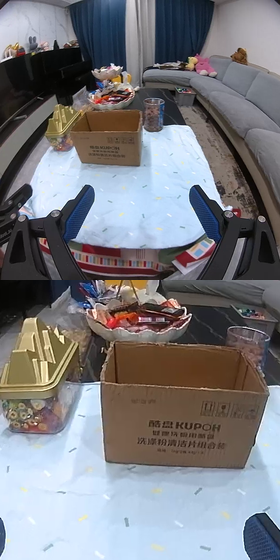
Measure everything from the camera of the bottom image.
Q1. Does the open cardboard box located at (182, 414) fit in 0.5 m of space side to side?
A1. yes

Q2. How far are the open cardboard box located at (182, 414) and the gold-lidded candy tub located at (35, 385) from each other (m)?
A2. 0.250 m

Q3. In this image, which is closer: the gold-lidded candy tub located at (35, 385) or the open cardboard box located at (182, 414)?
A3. the open cardboard box

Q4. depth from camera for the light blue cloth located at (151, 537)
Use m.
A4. 0.372 m

